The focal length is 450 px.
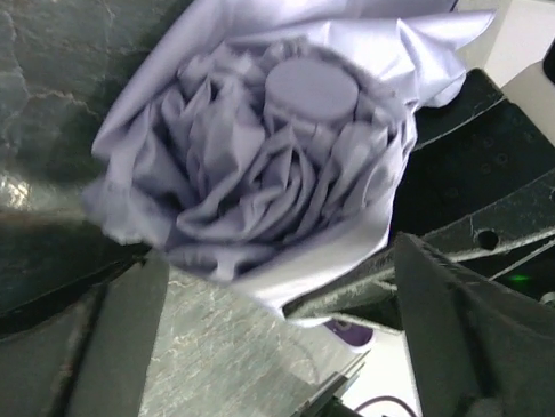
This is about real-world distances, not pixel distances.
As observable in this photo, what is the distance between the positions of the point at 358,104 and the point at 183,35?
48 mm

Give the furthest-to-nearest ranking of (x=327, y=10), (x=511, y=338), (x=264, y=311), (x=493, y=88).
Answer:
(x=264, y=311), (x=493, y=88), (x=327, y=10), (x=511, y=338)

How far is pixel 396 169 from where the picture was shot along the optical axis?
10.6 cm

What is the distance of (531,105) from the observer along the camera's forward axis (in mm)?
199

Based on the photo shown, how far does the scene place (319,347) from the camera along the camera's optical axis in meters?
0.446

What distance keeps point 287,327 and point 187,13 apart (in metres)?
0.249

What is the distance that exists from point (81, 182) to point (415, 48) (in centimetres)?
12.5

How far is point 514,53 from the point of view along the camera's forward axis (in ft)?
2.618

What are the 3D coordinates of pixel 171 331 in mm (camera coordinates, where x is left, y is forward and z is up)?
(43, 183, -50)

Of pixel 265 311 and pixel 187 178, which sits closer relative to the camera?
pixel 187 178

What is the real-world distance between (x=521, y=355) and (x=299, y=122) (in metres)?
0.064

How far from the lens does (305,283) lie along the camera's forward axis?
0.121 m

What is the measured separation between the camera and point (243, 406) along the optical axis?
0.303 meters

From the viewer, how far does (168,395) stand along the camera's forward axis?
7.97 inches

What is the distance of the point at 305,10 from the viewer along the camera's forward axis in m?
0.148

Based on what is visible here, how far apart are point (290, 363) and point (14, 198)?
1.005 feet

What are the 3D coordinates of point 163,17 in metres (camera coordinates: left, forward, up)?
(0.030, 0.115, 0.050)

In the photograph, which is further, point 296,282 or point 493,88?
point 493,88

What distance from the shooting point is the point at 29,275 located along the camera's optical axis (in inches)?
4.38

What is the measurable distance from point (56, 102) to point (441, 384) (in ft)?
0.357

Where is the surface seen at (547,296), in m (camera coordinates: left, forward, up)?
(-0.159, 0.260, -0.052)

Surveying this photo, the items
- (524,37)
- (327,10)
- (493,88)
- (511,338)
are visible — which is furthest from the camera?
(524,37)

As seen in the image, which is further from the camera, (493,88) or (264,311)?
(264,311)
